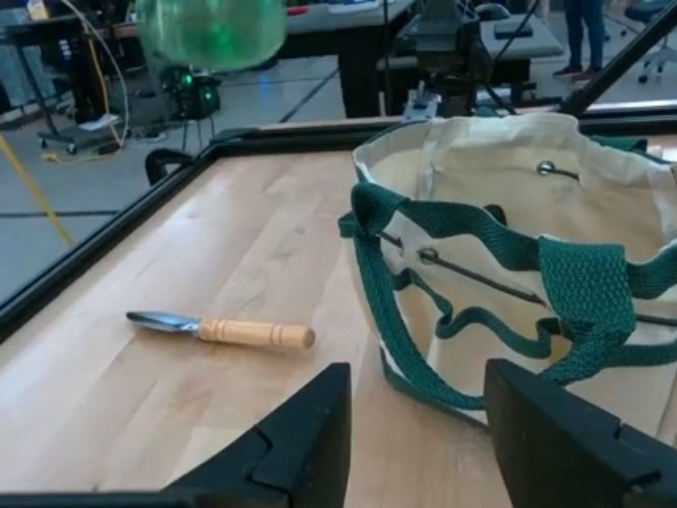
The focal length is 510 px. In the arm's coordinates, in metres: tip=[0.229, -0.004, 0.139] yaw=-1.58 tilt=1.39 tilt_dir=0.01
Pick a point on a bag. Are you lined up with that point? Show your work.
Bag: at (561, 253)
Going straight down, the gripper lands: below the image
Offset right in the image ~ 0.049 m
Offset up in the image ~ 0.052 m
Image right, in the arm's axes = (cos(yaw), sin(yaw)) = (cos(-1.58), sin(-1.58)) = (-0.009, -1.000)
Image up, in the arm's axes = (-sin(yaw), cos(yaw)) = (1.000, -0.009)
Move = offset right * image right + offset up * image up = 0.049 * (-0.009, -1.000) + 0.052 * (1.000, -0.009) = (0.052, -0.049) m
Target = tip + move = (0.229, -0.004) + (0.052, -0.049) = (0.281, -0.053) m
Distance to move = sqrt(0.052**2 + (-0.049)**2) = 0.071 m
Lined up (within 0.02 m)? 0.071 >= 0.02, so no
